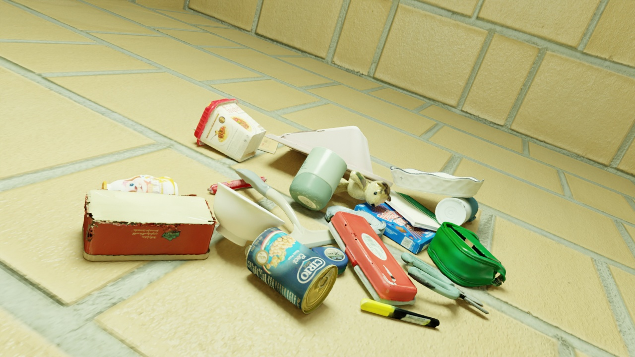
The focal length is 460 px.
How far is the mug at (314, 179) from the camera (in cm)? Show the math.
Opposite edges: (334, 152), (301, 205)
Real size ≈ 12.5 cm
Size in the image = √((334 − 301)² + (205 − 152)²) = 62 px
Depth = focal length × real size ÷ size in the image = 460 × 12.5 ÷ 62 = 92.7 cm
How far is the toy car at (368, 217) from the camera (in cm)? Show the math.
Opposite edges: (326, 210), (385, 227)
Real size ≈ 12.1 cm
Size in the image = √((385 − 326)² + (227 − 210)²) = 61 px
Depth = focal length × real size ÷ size in the image = 460 × 12.1 ÷ 61 = 91.2 cm
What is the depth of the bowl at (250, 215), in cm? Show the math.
Opposite edges: (217, 183), (284, 223)
Real size ≈ 11.7 cm
Size in the image = √((284 − 217)² + (223 − 183)²) = 78 px
Depth = focal length × real size ÷ size in the image = 460 × 11.7 ÷ 78 = 69.0 cm
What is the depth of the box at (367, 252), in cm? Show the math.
Opposite edges: (335, 212), (403, 304)
Real size ≈ 19.2 cm
Size in the image = √((403 − 335)² + (304 − 212)²) = 114 px
Depth = focal length × real size ÷ size in the image = 460 × 19.2 ÷ 114 = 77.5 cm
